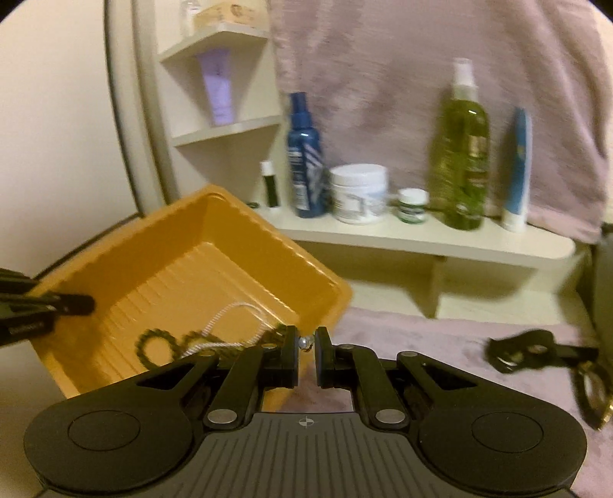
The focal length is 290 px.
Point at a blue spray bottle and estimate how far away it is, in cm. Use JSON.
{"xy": [309, 177], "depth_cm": 31.6}
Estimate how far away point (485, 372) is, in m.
0.220
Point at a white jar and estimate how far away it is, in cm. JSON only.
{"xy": [358, 185], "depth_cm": 28.8}
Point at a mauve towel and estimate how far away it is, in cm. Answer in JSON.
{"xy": [373, 66], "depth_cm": 25.6}
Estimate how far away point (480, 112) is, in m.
0.209
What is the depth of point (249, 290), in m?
0.329
